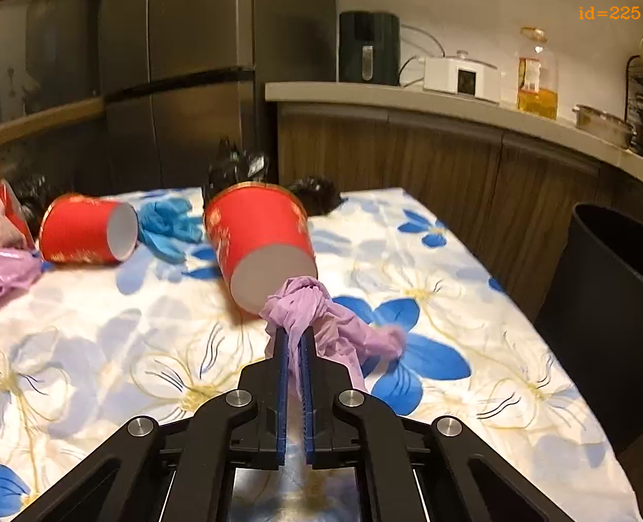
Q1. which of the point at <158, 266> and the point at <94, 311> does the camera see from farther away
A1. The point at <158, 266>, by depth.

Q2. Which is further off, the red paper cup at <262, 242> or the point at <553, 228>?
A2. I'd go with the point at <553, 228>.

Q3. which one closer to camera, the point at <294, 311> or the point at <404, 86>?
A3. The point at <294, 311> is closest.

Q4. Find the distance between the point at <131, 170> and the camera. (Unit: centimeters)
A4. Close to 99.1 cm.

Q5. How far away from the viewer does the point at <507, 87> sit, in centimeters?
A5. 95.0 cm.

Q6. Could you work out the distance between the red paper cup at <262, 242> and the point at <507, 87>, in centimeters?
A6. Roughly 129.9 cm in a straight line.

